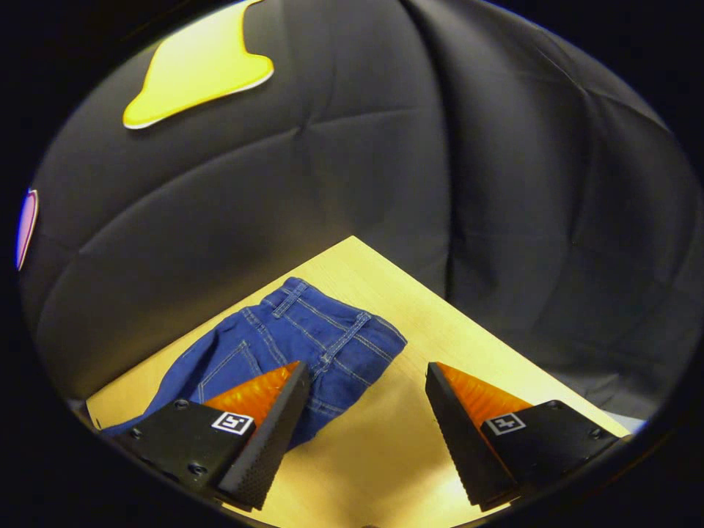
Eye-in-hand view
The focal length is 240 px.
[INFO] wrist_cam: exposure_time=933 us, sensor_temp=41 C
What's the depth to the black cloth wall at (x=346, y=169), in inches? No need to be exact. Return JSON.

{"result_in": 12}

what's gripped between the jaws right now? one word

Nothing

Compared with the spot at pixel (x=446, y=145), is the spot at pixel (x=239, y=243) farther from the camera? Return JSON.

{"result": false}

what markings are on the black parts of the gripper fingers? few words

Black-and-white square tags

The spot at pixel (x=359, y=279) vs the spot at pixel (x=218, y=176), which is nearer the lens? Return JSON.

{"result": "spot at pixel (x=218, y=176)"}

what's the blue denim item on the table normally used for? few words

Wearing as clothing

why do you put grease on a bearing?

Grease reduces friction and wear between the moving parts.

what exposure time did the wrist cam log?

The wrist cam logged an exposure time of 933 us.

